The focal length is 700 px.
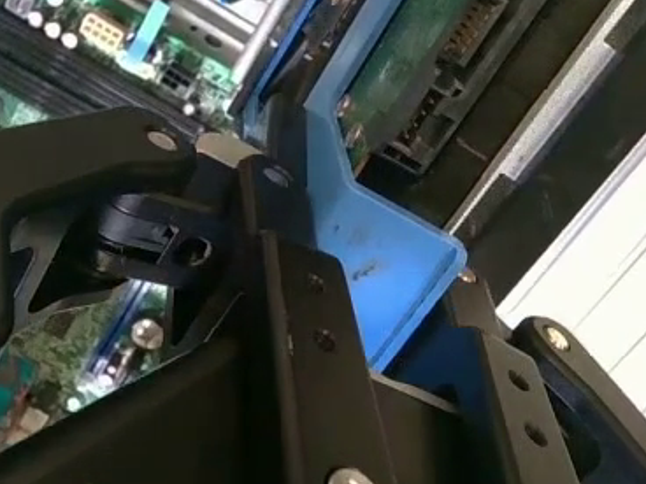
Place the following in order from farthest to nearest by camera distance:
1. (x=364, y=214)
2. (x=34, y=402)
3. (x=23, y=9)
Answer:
(x=34, y=402), (x=23, y=9), (x=364, y=214)

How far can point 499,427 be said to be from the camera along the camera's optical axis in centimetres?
8.6

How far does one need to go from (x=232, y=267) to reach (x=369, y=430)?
0.036 metres

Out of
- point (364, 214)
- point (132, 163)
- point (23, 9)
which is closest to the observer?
point (132, 163)

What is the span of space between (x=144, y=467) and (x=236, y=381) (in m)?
0.017

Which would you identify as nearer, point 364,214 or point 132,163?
point 132,163

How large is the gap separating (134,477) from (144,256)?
4.7cm

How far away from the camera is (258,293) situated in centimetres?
8.8

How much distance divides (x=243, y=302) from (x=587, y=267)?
0.358 meters

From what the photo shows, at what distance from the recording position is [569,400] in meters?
0.110

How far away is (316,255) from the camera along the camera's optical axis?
0.100m

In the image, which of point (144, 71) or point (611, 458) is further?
point (144, 71)

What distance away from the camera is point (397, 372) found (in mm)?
121

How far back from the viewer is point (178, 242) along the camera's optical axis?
0.109 metres

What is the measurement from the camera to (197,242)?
0.361 feet

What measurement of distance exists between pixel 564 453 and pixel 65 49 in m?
0.308

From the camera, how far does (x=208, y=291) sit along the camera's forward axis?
0.111m

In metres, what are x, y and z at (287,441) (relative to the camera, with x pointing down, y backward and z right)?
(0.019, -0.068, -0.003)

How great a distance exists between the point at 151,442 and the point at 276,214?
4.8cm

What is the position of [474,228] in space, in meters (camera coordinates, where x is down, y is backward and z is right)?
(-0.004, -0.208, 0.045)

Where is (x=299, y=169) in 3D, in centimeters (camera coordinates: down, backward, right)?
(-1.4, -12.8, -0.4)

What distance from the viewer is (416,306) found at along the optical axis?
0.124m

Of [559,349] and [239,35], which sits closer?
[559,349]
